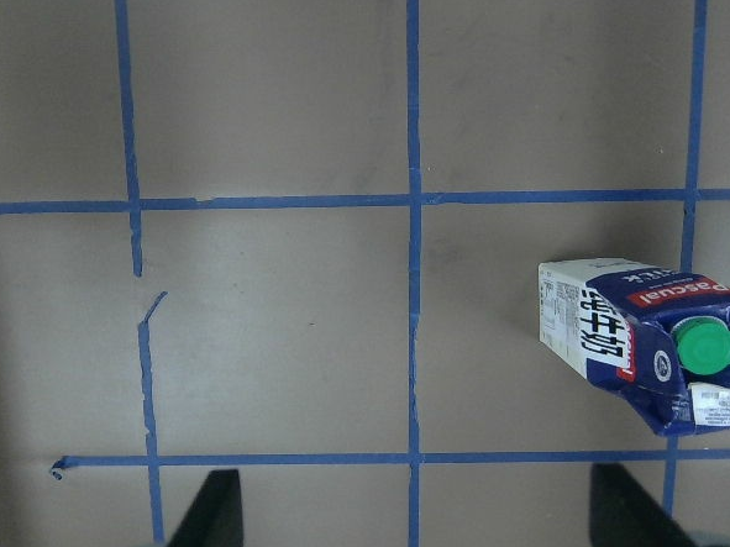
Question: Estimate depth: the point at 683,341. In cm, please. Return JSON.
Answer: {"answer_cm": 31.8}

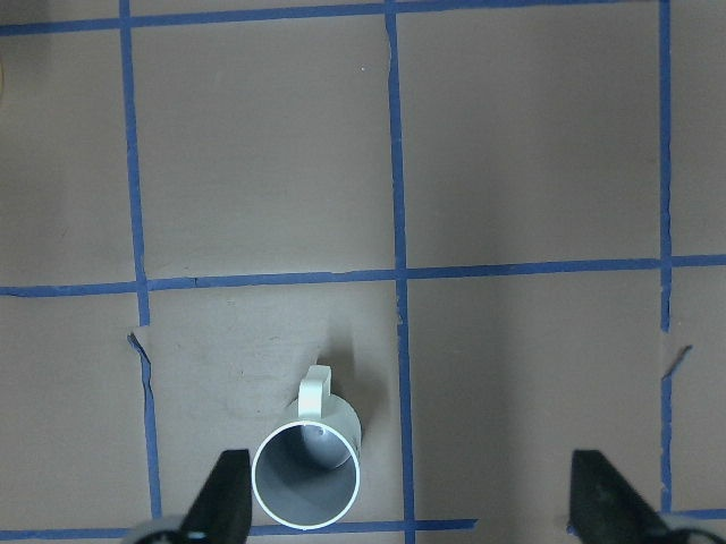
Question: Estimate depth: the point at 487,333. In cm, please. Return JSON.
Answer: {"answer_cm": 48.4}

